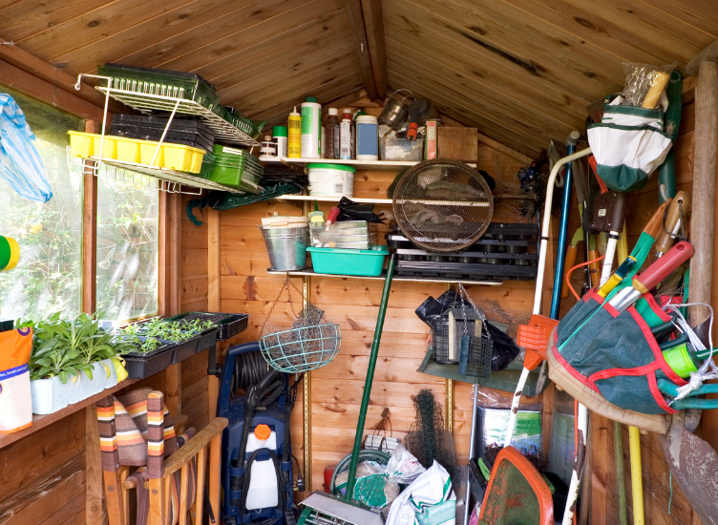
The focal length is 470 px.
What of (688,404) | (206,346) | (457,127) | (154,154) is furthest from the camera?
(457,127)

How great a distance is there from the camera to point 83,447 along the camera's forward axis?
5.65 feet

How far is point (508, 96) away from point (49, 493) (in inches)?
86.6

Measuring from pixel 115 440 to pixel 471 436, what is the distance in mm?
1711

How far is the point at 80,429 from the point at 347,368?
56.1 inches

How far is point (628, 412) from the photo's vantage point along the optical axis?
121 cm

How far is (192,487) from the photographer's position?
1848 millimetres

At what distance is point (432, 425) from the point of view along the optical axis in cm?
261

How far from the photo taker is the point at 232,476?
2289 millimetres

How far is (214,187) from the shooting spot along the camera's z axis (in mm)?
2088

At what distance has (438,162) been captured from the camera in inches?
86.7

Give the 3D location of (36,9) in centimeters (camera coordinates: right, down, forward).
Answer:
(-82, -65, 121)

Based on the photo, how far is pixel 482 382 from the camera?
2.38 m

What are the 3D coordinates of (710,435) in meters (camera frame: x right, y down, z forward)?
(0.90, 0.44, 1.21)

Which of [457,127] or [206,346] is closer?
[206,346]

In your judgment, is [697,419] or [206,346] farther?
[206,346]

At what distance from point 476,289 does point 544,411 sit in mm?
762

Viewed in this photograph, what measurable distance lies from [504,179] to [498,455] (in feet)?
4.81

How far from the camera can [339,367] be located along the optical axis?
2785mm

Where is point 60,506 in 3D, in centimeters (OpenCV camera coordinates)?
(-99, 81, 158)

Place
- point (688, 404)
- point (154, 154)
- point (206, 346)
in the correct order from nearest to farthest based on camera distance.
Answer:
point (688, 404)
point (154, 154)
point (206, 346)

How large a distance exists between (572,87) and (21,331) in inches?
70.8

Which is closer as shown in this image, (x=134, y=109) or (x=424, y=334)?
(x=134, y=109)
